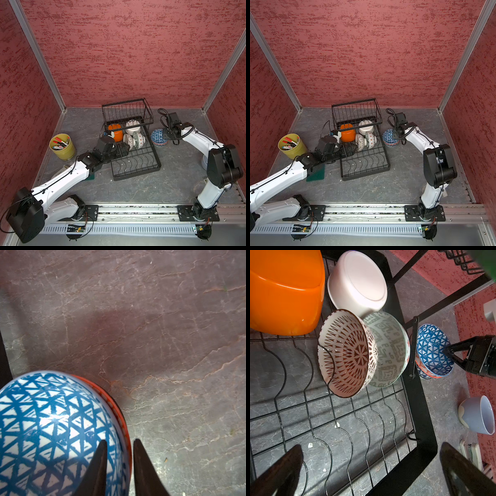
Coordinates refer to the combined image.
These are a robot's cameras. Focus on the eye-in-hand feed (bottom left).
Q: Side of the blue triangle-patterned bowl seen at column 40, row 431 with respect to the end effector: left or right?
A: The answer is left.
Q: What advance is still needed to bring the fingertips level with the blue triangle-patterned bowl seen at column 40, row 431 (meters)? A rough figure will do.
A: Still 0.03 m.
